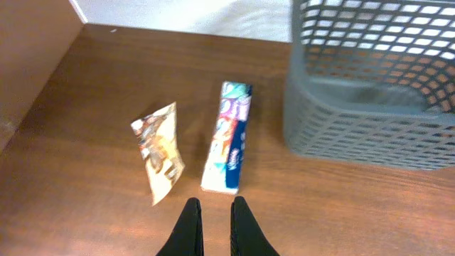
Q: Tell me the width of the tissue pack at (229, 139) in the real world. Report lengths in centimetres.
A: I'd estimate 7.0cm.
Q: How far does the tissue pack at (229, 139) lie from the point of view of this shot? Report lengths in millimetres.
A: The tissue pack at (229, 139) sits about 503mm away.
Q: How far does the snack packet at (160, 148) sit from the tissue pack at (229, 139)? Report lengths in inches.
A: Close to 5.9in.
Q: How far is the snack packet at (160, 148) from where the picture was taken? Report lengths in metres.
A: I'd estimate 0.496m.
